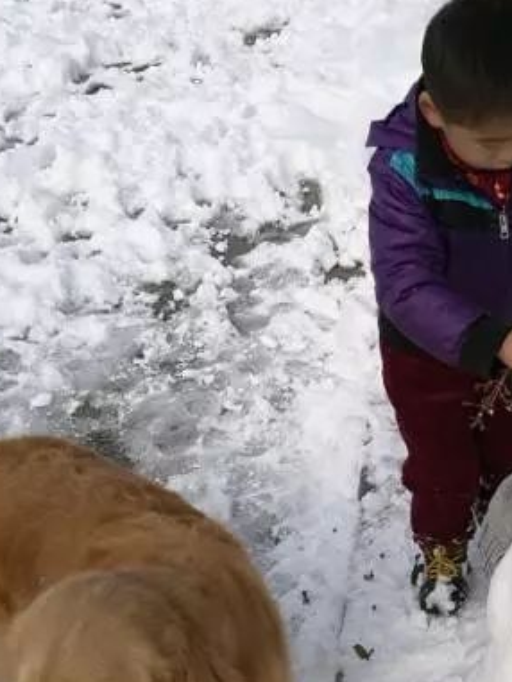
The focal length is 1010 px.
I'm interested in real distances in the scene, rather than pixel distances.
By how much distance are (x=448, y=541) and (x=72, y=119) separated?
461 cm

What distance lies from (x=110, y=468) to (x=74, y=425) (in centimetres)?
152

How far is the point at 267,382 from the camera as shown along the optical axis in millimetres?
4241

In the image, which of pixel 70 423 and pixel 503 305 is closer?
pixel 503 305

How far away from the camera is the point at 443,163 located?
2.52m

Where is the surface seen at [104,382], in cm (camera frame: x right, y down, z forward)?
(-63, 18, 439)

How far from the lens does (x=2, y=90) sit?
754cm

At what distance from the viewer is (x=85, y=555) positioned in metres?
2.33

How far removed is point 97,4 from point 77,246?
15.0 ft

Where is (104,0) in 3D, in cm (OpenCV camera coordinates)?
(-127, -290, 942)

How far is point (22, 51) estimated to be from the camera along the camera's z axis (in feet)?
26.9

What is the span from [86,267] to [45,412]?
111 cm

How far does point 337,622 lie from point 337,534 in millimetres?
410

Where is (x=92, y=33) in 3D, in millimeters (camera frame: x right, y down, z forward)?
(-1245, -2361, 8455)

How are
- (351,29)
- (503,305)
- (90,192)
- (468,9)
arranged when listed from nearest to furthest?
1. (468,9)
2. (503,305)
3. (90,192)
4. (351,29)

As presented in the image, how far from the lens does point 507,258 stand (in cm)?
268

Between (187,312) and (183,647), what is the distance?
2977mm

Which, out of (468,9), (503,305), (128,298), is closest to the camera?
(468,9)

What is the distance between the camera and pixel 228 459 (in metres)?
3.84

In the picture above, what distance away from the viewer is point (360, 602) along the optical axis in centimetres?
313

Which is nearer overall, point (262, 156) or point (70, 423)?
point (70, 423)

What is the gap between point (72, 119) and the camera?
22.4 ft

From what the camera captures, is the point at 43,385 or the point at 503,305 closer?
the point at 503,305
